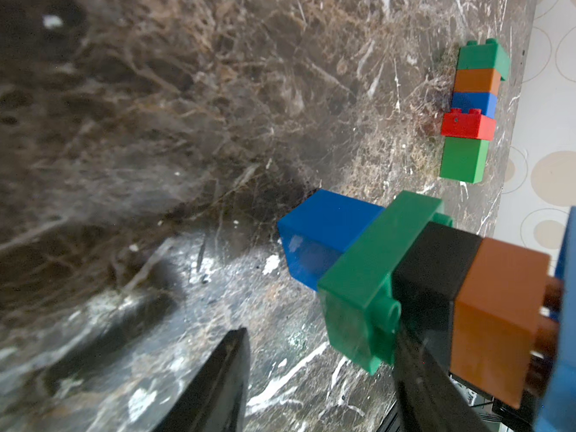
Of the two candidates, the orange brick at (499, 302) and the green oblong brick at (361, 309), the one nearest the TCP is the green oblong brick.
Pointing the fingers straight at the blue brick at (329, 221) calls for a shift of 5 mm right and 16 mm up.
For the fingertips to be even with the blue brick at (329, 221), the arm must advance 44 mm.
